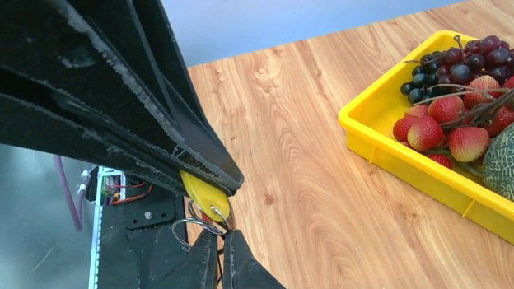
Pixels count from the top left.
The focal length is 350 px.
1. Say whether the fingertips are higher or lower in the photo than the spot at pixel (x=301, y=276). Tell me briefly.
The fingertips are higher in the photo.
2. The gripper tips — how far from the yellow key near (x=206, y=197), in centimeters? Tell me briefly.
3.3 centimeters, roughly.
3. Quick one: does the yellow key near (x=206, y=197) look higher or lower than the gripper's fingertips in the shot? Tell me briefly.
In the shot, the yellow key near (x=206, y=197) appears higher than the gripper's fingertips.
